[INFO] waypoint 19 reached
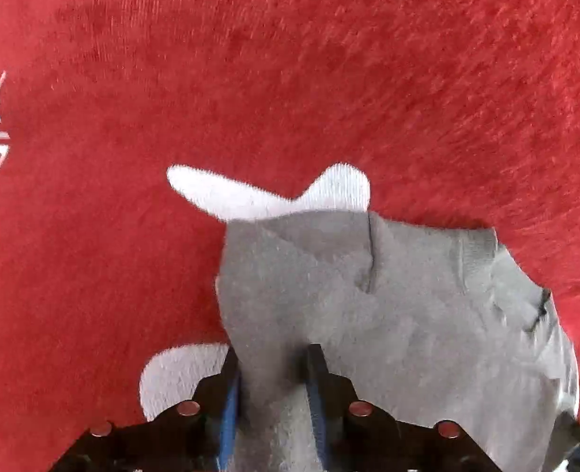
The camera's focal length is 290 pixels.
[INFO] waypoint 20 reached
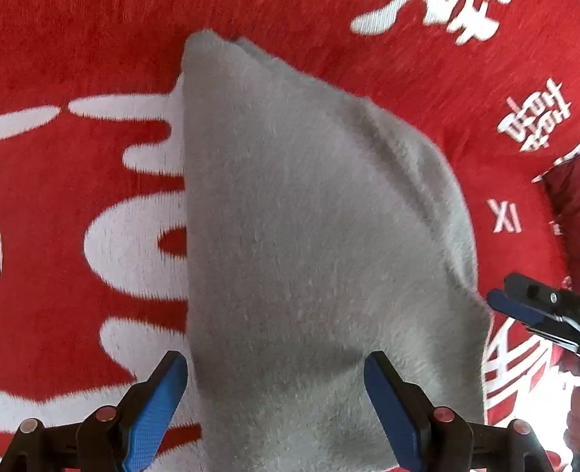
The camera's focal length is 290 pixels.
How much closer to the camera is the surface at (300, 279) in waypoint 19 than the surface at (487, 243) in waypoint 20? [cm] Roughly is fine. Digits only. 21
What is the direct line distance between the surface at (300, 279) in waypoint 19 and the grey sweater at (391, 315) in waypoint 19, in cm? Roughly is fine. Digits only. 5
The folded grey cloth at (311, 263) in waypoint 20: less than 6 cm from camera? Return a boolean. False
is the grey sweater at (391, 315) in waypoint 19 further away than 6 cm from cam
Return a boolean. True
